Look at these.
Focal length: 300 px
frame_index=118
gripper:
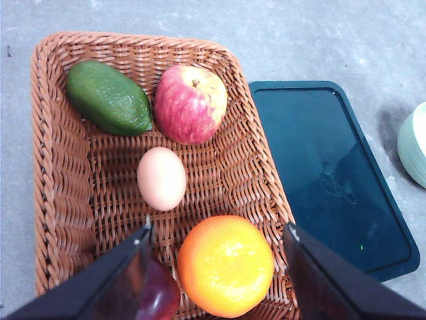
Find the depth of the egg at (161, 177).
Somewhere near 0.261 m.
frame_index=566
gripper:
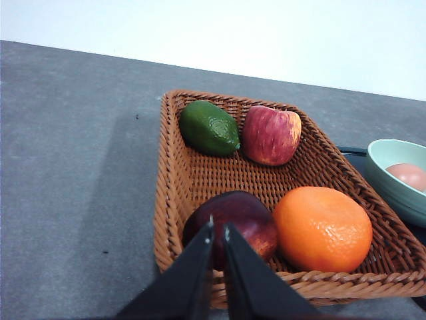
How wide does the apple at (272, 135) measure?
The apple at (272, 135): about 0.068 m.
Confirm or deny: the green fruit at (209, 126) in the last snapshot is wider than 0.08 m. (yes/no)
no
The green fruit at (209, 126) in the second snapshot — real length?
It's about 0.083 m long.
